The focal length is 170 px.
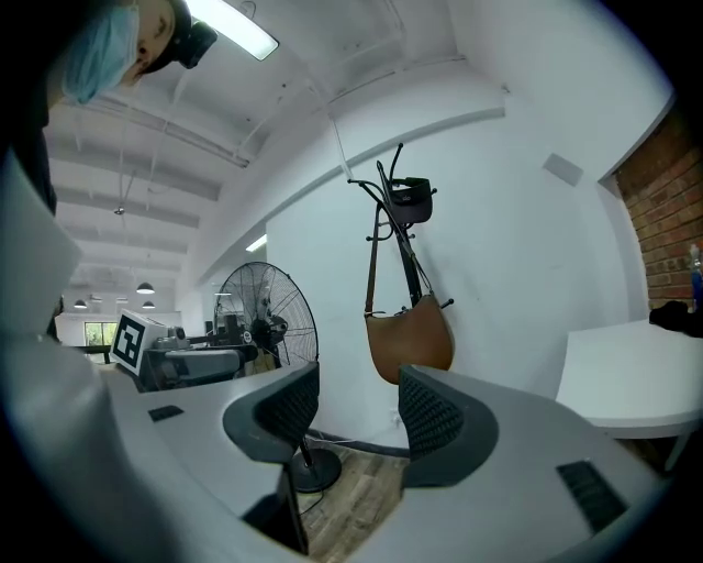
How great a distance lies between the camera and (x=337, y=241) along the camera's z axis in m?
1.132

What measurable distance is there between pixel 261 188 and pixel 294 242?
952mm

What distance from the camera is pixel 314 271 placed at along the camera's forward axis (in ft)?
3.981

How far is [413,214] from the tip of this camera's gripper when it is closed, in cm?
55.3

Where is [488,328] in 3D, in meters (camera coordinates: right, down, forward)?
(0.674, 0.233, 0.685)

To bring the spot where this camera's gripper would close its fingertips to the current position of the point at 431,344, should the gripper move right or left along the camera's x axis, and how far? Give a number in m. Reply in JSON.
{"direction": "right", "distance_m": 0.219}

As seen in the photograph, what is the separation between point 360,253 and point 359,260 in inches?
1.69

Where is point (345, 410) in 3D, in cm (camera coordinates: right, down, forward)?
(-6.3, 94.1, 103.4)

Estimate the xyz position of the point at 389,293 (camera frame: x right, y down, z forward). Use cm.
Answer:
(20.4, 6.4, 94.4)

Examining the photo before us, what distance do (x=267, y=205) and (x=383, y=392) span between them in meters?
1.930

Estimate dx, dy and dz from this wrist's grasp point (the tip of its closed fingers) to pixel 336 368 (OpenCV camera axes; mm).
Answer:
(-115, 557, 976)

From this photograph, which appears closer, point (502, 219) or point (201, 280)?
point (502, 219)

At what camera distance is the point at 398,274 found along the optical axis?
3.037 feet

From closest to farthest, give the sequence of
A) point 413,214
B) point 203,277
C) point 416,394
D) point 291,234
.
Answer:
1. point 416,394
2. point 413,214
3. point 291,234
4. point 203,277

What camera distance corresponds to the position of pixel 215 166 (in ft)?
5.956

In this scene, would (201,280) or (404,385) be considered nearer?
(404,385)

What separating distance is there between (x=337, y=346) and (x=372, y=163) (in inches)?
51.90

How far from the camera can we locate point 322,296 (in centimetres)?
116.9

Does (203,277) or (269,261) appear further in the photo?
(203,277)

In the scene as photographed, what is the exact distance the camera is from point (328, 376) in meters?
1.109

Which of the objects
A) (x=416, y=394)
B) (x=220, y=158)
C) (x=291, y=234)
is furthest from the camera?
(x=220, y=158)

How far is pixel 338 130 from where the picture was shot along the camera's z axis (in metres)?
1.143

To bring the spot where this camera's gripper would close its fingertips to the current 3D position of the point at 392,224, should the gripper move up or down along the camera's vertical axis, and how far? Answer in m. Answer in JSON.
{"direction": "up", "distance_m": 0.283}

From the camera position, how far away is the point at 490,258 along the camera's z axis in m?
0.699

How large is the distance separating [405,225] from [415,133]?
2.860ft

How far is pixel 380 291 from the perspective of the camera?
97.0 centimetres

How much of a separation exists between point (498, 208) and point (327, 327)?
1.272 meters
